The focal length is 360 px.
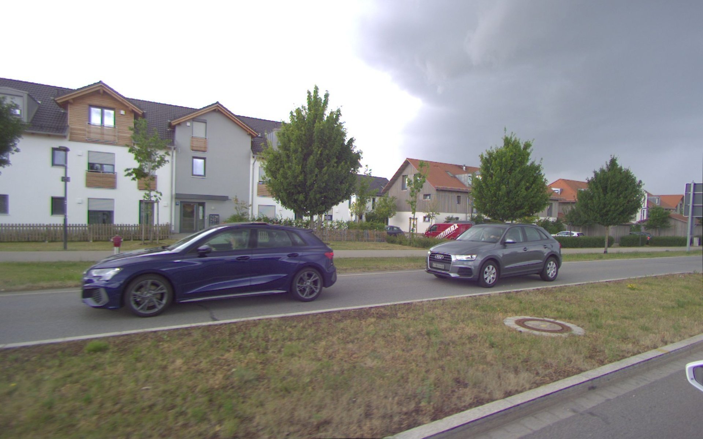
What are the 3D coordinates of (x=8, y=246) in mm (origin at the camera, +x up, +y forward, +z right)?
(-977, 15253, -14605)

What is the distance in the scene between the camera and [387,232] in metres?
29.7

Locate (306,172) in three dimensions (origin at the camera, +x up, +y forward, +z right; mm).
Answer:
(1799, 13626, -1799)

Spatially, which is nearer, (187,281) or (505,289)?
(187,281)

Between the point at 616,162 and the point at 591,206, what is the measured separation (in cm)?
368

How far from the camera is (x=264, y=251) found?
6.38 m

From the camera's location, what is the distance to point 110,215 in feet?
77.9

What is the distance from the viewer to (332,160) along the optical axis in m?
13.8

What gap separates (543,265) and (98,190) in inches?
1009

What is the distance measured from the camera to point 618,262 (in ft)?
49.4

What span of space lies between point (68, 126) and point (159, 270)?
912 inches

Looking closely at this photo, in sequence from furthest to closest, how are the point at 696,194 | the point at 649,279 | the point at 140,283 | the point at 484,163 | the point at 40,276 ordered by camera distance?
1. the point at 696,194
2. the point at 484,163
3. the point at 649,279
4. the point at 40,276
5. the point at 140,283

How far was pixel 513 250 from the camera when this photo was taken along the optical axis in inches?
375

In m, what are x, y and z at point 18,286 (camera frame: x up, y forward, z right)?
(-1.24, 7.24, -6.75)

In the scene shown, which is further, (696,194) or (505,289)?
(696,194)

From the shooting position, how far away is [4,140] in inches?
416

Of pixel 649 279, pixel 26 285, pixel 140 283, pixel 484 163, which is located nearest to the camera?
pixel 140 283

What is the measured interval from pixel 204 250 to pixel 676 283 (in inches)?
439

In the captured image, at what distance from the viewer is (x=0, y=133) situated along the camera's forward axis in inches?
406

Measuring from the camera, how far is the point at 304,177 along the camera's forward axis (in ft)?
45.2

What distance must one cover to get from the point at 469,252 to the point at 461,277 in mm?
1068

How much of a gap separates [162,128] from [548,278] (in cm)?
2590

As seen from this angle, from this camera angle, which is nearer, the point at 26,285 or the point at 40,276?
the point at 26,285
